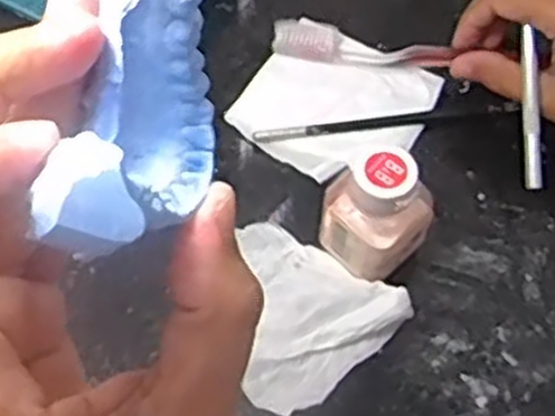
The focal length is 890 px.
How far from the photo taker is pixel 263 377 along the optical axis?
1.370 feet

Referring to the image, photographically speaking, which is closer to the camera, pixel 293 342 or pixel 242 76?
pixel 293 342

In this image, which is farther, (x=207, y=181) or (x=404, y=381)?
(x=404, y=381)

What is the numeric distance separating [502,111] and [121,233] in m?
0.378

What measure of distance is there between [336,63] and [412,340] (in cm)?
16.8

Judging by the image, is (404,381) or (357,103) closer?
(404,381)

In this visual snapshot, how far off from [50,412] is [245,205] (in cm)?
28.8

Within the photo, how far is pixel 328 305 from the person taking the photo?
0.425 meters

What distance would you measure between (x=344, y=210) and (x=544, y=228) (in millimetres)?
114

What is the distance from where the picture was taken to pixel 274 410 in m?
0.411

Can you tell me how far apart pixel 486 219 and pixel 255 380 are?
147mm

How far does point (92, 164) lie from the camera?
152mm

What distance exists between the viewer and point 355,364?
42.1cm

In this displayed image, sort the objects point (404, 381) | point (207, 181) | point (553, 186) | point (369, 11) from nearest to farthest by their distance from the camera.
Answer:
point (207, 181) → point (404, 381) → point (553, 186) → point (369, 11)

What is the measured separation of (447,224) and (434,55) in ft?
0.321

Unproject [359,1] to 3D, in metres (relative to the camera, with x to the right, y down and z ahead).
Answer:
(0.050, -0.127, 0.542)

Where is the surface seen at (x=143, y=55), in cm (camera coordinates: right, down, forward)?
(-2.9, -3.3, 18.9)

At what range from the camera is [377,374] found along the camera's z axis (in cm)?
42.0

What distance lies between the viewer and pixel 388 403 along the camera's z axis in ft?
1.364

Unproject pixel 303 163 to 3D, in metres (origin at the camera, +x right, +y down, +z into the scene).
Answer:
(0.014, -0.023, 0.472)

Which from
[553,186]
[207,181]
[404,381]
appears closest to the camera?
[207,181]

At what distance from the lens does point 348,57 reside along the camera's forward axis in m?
0.503

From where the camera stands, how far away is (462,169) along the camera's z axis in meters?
0.480
